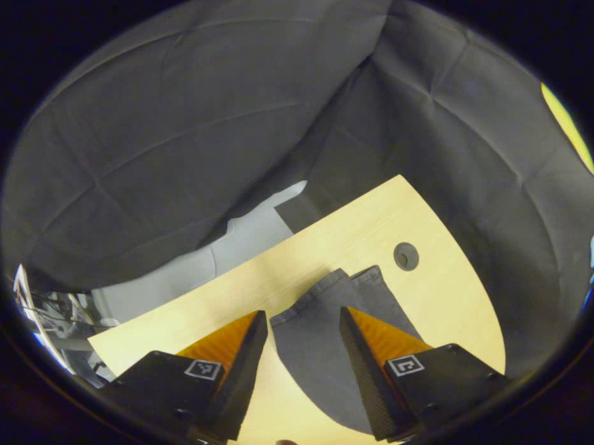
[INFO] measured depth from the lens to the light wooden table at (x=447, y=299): 30 cm
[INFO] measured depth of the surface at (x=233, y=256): 106 cm
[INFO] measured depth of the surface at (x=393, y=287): 30 cm
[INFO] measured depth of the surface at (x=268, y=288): 28 cm
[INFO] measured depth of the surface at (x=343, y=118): 74 cm
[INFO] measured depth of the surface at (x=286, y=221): 119 cm
